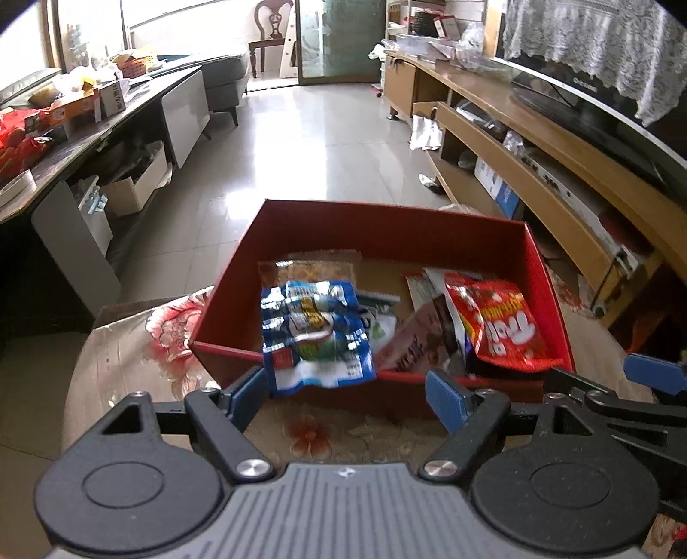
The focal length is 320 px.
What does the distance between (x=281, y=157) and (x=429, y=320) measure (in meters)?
1.10

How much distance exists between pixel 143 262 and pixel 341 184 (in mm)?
652

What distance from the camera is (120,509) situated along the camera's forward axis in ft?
0.12

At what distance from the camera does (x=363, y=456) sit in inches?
8.52

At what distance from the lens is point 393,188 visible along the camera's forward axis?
3.182 feet

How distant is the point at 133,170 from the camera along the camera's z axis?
2.207ft

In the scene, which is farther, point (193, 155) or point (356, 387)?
point (193, 155)

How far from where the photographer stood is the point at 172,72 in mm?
1055

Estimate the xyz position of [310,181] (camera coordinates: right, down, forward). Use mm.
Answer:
(-117, -381, 1000)

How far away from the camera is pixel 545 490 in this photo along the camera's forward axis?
4.5cm

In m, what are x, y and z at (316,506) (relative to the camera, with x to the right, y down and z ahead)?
(-0.005, 0.038, 0.049)

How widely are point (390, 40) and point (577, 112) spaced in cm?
134.0

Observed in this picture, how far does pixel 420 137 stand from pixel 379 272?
804 millimetres

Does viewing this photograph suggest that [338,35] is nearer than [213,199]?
No

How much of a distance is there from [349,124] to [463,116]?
2.936ft

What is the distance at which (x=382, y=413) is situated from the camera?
0.23 meters

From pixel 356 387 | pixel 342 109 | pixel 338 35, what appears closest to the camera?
pixel 356 387

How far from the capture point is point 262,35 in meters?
2.38

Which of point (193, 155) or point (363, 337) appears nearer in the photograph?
point (363, 337)

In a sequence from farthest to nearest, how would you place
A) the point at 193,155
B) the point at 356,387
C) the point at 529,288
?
the point at 193,155, the point at 529,288, the point at 356,387

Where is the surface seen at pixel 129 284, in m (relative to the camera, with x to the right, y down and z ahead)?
(-0.557, -0.036, 0.687)

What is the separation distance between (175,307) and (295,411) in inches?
6.67

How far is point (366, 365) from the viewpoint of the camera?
0.19 metres
